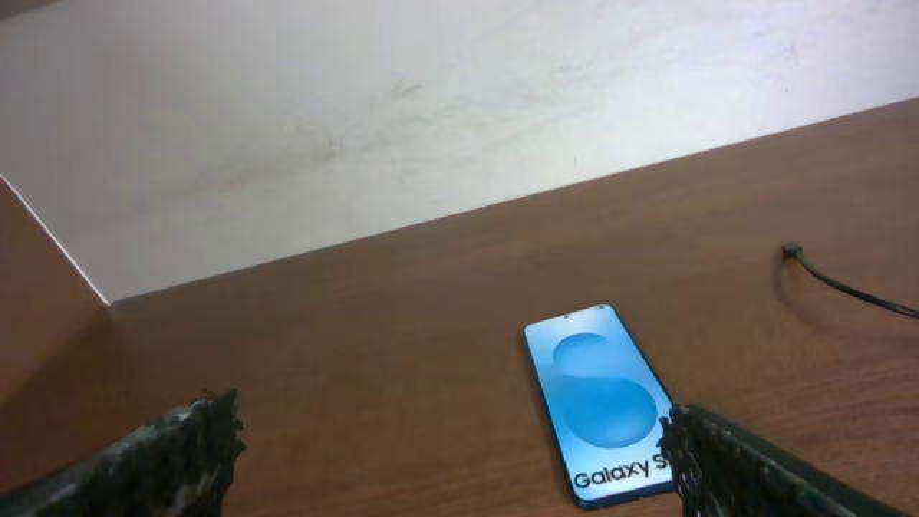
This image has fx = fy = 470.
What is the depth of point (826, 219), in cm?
40.8
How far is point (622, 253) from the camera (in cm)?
44.6
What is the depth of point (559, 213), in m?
0.55
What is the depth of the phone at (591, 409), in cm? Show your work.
Actual size: about 7.3 cm
Opposite edges: (552, 422), (663, 388)
Apparent size = sqrt((663 - 552)^2 + (422 - 388)^2) = 116 px
Depth = focal length * actual size / apparent size = 470 * 7.3 / 116 = 29.6 cm
